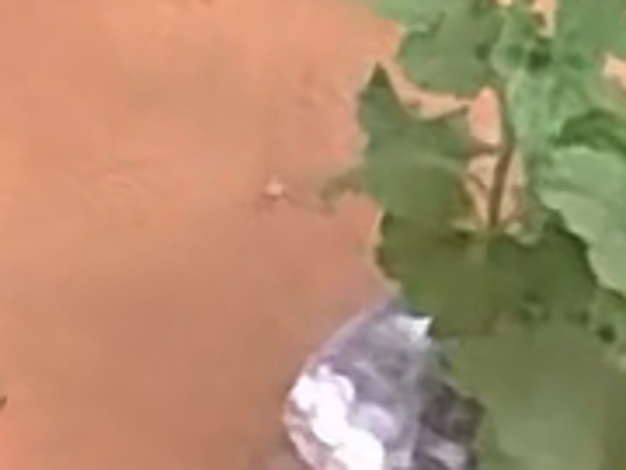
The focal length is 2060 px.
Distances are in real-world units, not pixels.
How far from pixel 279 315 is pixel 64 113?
7.35 inches

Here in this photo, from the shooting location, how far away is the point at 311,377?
35.08 inches

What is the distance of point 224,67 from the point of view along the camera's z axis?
1.106 m

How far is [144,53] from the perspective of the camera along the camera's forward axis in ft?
3.668

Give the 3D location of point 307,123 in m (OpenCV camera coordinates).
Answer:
(-0.003, -0.057, 1.071)

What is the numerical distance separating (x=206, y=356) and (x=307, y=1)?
0.230m

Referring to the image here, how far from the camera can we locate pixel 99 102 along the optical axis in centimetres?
110.2

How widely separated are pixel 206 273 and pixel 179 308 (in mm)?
24

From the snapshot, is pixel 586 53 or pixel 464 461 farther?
pixel 464 461

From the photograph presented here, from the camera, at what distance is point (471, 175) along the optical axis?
82.6 cm

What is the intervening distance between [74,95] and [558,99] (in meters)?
0.423

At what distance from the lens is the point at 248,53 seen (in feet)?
3.647

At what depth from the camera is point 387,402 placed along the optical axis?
0.878 meters

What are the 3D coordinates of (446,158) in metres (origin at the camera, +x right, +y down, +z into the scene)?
(0.051, -0.030, 0.808)

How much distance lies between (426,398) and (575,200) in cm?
21.8

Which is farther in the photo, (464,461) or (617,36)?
(464,461)

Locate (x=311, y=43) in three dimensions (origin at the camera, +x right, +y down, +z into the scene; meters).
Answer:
(-0.001, -0.102, 1.103)

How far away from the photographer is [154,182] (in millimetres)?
1072

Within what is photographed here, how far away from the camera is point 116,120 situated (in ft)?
3.595

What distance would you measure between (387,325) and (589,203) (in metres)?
0.225
